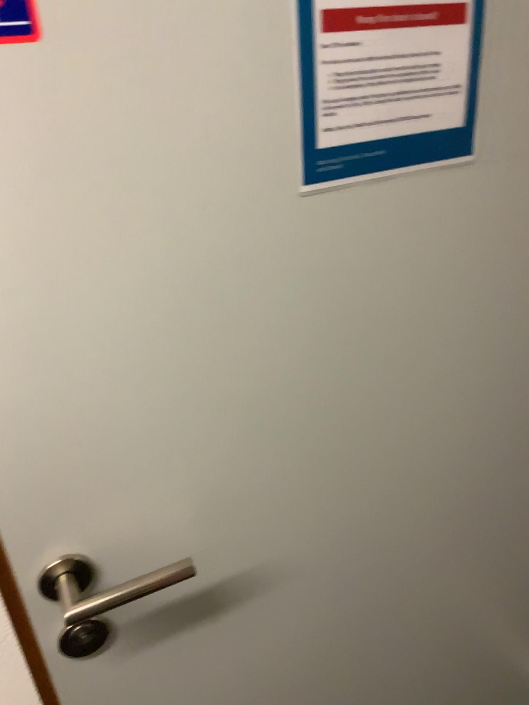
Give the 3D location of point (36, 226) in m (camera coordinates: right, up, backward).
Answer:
(-0.17, 0.09, -0.45)

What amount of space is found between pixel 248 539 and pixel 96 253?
0.38 meters

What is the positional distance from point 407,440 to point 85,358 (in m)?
0.42

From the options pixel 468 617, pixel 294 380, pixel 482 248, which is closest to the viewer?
pixel 294 380

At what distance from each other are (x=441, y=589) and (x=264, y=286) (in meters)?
0.62

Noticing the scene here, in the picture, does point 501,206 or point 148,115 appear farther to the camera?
point 501,206

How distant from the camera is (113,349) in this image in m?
0.51

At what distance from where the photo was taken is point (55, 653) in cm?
60

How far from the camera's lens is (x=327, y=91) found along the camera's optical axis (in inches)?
20.5

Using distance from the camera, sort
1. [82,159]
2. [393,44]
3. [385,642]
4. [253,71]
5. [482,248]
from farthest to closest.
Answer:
[385,642] > [482,248] > [393,44] > [253,71] > [82,159]

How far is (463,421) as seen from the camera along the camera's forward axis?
77 cm

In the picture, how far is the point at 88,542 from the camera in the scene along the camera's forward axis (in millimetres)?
580

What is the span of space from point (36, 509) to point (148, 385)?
0.50 ft

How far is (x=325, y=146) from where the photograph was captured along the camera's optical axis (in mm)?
537

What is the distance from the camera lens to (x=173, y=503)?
0.61 m

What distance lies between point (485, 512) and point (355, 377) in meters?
0.39

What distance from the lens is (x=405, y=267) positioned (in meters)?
0.63

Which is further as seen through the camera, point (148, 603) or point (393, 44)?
point (148, 603)

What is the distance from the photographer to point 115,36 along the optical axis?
43 centimetres

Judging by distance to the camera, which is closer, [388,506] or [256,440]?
[256,440]

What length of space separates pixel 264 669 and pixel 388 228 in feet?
1.97

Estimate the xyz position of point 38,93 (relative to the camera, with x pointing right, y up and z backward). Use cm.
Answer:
(-16, 18, -42)

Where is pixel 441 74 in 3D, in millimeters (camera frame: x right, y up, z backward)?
(170, 260, -562)
